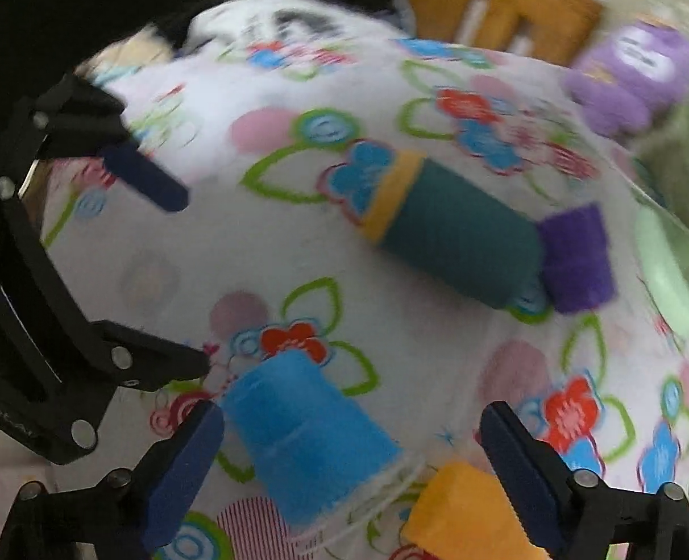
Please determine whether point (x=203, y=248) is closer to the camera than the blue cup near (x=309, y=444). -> No.
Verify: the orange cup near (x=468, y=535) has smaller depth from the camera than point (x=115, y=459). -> Yes.
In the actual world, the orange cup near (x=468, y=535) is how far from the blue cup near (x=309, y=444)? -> 9.2 centimetres.
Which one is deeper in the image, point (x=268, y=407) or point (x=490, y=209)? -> Point (x=490, y=209).
